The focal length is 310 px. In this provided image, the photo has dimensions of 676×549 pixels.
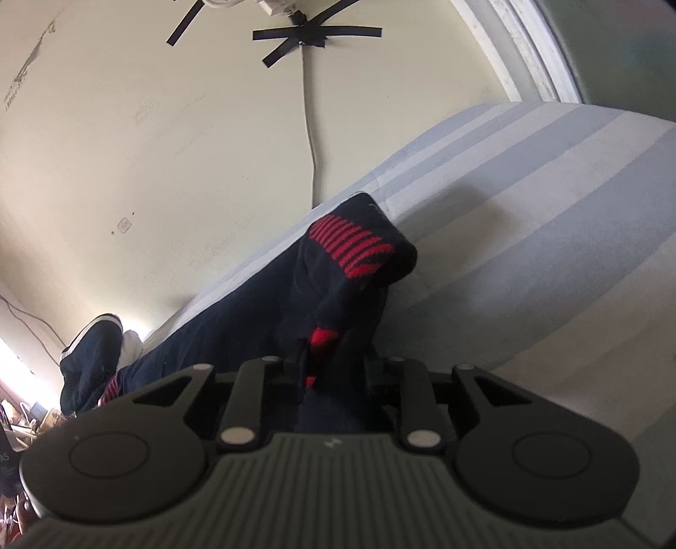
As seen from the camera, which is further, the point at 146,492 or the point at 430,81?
the point at 430,81

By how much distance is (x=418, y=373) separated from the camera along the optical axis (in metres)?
0.084

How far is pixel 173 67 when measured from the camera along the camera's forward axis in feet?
1.135

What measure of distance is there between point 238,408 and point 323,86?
0.438 m

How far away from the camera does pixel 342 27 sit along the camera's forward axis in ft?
1.116

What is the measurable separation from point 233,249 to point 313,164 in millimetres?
197

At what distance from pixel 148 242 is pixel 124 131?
0.671 ft

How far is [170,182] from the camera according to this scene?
444 mm

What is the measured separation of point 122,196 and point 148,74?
8.43 inches

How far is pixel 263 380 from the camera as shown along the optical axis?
0.262ft

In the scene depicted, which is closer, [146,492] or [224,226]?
[146,492]

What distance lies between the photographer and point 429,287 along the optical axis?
0.569 feet

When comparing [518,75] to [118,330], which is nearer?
[518,75]

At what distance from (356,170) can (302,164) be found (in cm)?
8.2

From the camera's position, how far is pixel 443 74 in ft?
1.200

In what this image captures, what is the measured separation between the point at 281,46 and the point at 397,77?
0.559 feet

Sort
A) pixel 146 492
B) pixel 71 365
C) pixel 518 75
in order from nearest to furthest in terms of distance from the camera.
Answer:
pixel 146 492 < pixel 518 75 < pixel 71 365

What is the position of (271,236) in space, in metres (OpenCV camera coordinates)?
(-0.101, -0.063, 0.513)

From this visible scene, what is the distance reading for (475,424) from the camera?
2.44 inches

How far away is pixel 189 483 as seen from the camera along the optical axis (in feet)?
0.138

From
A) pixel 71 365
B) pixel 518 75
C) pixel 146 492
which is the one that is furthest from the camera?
pixel 71 365

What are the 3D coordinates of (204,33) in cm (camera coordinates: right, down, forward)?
(-18.3, -34.5, 32.4)

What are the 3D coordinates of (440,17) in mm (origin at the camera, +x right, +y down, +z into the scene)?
(153, -365, 315)
